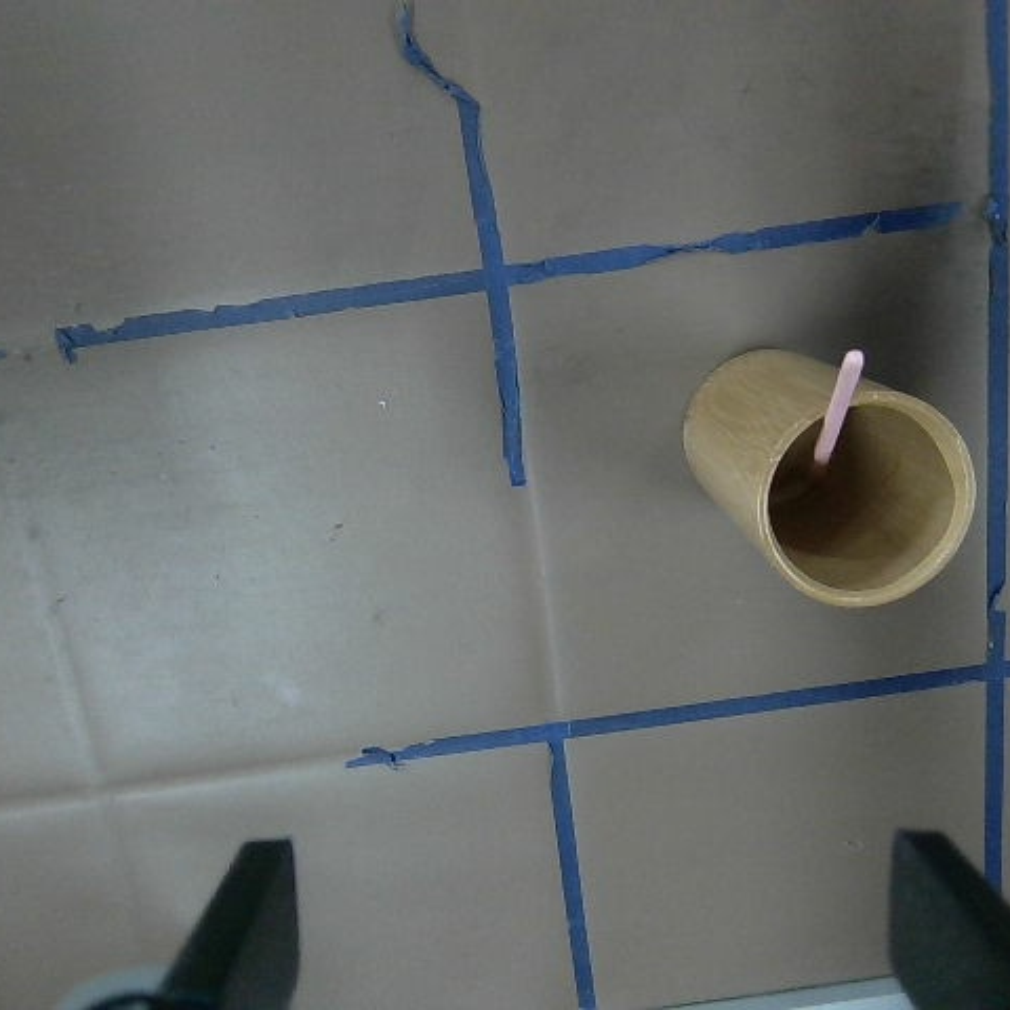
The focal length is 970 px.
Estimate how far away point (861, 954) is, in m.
0.568
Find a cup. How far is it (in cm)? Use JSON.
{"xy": [863, 527], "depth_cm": 42.0}
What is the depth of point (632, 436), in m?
0.476
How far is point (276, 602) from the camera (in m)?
0.494
